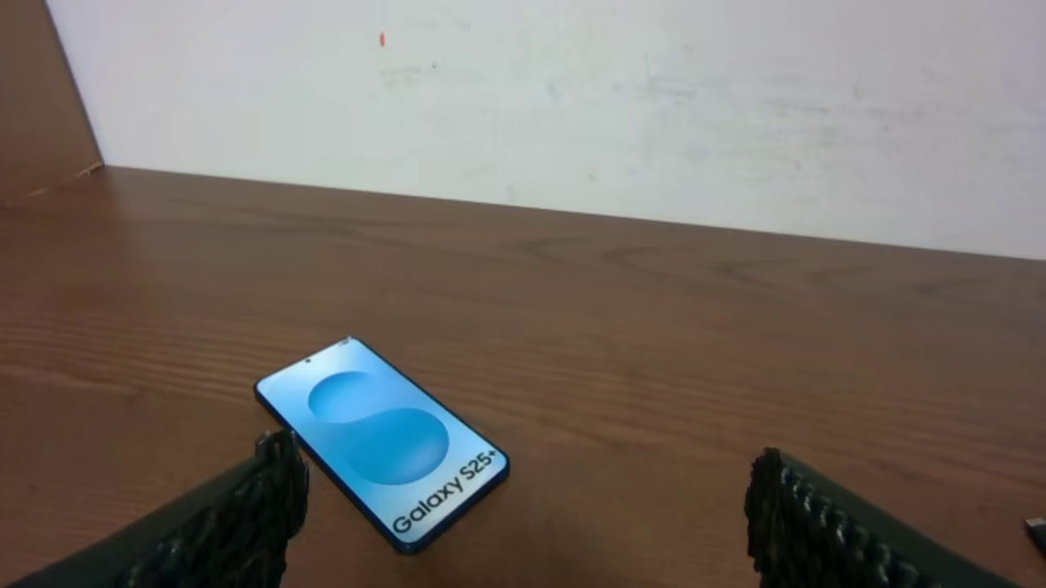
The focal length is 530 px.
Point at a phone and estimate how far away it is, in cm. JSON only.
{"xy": [412, 464], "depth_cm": 28.6}
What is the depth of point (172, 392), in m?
0.328
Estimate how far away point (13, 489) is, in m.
0.265
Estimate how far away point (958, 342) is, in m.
0.442
